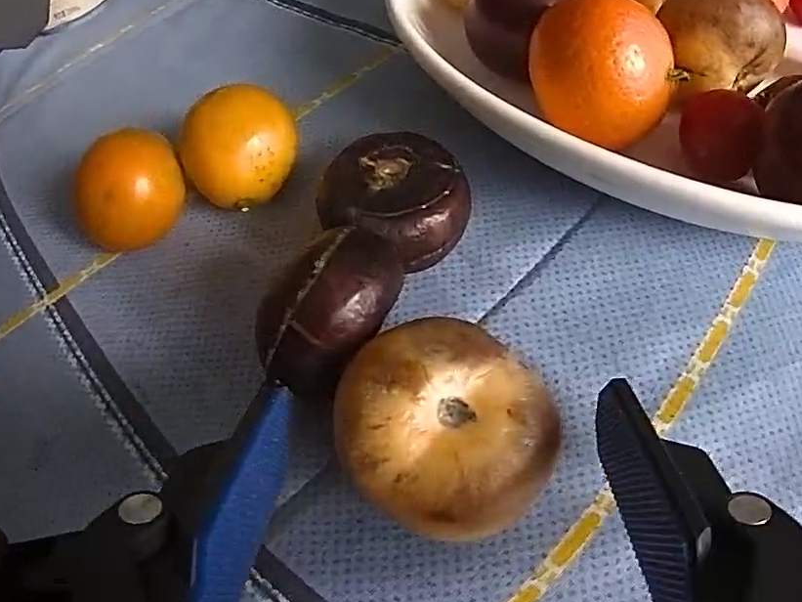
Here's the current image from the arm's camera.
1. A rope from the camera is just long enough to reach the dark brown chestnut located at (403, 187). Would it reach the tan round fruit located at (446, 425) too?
yes
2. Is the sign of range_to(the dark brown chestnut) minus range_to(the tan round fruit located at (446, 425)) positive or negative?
positive
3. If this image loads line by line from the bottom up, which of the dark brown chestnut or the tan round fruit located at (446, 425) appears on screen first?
the tan round fruit
